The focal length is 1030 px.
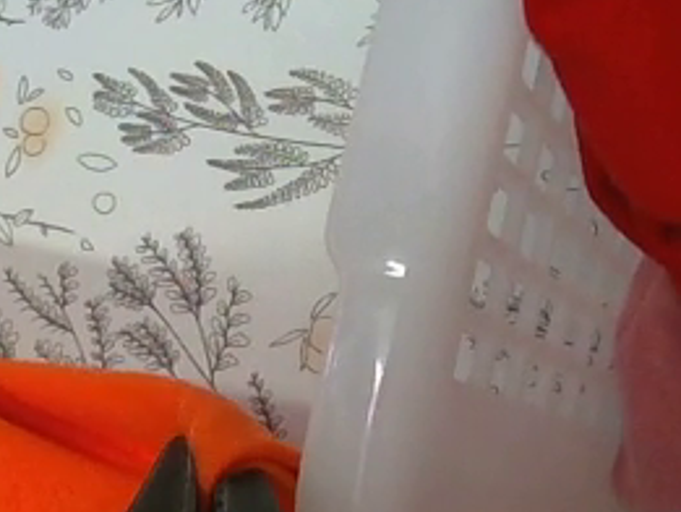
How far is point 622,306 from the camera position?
7.51 inches

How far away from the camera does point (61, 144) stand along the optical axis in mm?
267

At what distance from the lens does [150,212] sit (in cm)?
25.7

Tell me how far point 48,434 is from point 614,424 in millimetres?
106

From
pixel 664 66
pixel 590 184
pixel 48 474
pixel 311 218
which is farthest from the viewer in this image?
pixel 311 218

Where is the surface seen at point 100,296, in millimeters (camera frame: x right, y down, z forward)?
(-61, 10, 256)

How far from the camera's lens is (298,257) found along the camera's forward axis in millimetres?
245

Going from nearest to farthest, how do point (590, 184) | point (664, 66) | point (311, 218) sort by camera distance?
point (664, 66) < point (590, 184) < point (311, 218)

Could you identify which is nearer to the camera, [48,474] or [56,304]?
[48,474]

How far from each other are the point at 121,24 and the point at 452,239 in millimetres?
165

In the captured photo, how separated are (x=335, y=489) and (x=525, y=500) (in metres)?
0.05

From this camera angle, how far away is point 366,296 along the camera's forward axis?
12.9 cm

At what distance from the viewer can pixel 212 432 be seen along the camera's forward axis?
14.4cm

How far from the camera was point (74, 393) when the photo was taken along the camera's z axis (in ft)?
0.62

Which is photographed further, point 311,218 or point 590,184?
point 311,218

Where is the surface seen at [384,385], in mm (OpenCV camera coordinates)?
(5, 16, 127)

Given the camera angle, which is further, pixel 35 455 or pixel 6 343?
pixel 6 343

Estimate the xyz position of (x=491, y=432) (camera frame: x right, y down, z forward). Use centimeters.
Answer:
(2.1, 2.5, 14.9)

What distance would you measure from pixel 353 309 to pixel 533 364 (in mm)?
45

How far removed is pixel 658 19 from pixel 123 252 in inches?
6.30

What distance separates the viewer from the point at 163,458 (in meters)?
0.13

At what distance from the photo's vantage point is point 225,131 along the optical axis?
25.6cm

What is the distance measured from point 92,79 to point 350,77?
0.230 feet
